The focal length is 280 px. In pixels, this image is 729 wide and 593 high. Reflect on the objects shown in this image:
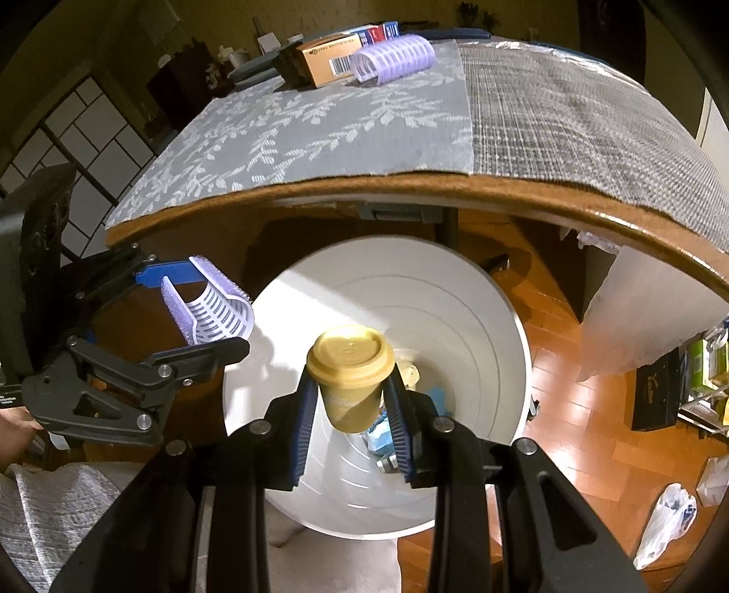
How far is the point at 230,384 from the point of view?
24.7 cm

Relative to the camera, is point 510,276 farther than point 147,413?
Yes

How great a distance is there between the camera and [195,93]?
1.86 m

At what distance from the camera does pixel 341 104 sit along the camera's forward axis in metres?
0.17

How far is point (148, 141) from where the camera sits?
209.0 centimetres

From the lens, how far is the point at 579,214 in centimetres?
8.4

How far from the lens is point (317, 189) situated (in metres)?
0.13

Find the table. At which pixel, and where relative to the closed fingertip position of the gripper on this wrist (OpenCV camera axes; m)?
(410, 187), offset (0.025, -0.089, -0.015)

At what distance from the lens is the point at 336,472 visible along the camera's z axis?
28.4cm

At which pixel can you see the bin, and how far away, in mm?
(501, 319), 204 mm

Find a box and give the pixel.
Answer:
(326, 59)

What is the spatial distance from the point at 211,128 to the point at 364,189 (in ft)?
0.94

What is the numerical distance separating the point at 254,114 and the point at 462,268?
0.26 metres

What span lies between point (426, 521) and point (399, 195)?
0.657 feet

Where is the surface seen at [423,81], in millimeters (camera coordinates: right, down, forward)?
(56, -178, 163)

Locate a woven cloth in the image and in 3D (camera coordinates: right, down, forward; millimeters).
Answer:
[296, 132], at (-38, -121, 166)

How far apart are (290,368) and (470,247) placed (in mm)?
967

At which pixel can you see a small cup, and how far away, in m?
(350, 379), 0.097 m

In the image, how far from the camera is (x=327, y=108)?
0.17m

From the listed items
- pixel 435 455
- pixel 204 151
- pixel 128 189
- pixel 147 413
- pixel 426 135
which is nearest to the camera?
pixel 435 455

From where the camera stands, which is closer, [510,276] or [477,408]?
[477,408]

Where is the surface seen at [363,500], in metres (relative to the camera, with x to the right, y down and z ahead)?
(0.012, 0.188, 0.228)
